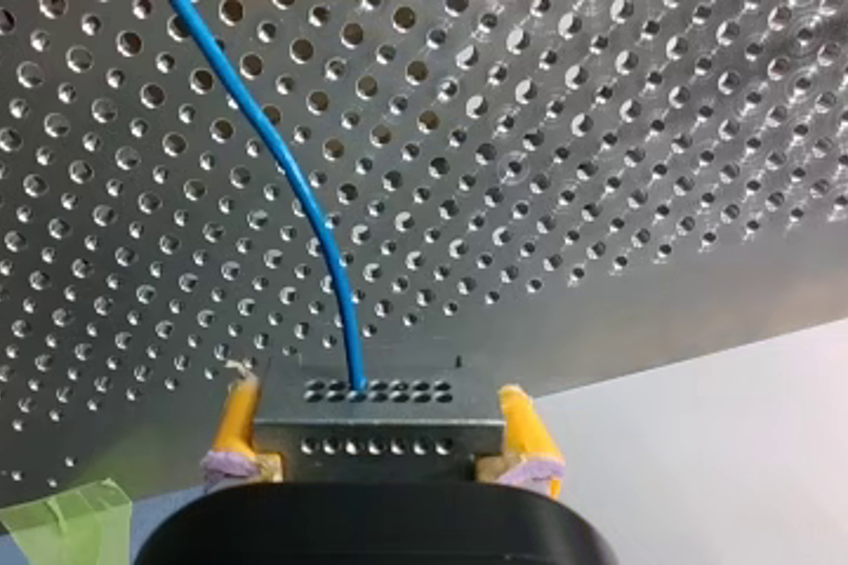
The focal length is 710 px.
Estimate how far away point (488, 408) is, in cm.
11.4
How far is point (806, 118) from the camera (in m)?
0.292
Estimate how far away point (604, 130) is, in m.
0.289
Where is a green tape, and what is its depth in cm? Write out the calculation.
Location: (71, 528)
Edge pixels: (3, 522), (128, 522)
Span in the image = 128 - 3 = 125 px
Real span ≈ 6.8 cm
Depth = focal length · real span / span in the image = 710 · 6.8 / 125 = 38.6 cm
